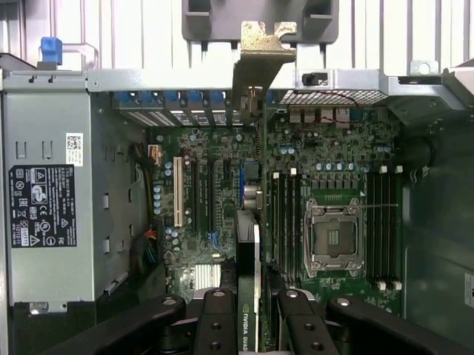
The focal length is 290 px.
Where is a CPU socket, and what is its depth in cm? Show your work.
Location: (333, 232)
Edge pixels: (332, 206), (334, 270)
Span in pixels = √((334 − 332)² + (270 − 206)²) = 64 px
Physical span ≈ 8.4 cm
Depth = focal length × physical span / span in pixels = 290 × 8.4 / 64 = 38.1 cm
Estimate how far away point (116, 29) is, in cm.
38.9
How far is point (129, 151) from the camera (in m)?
0.309
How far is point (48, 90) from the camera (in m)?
0.220
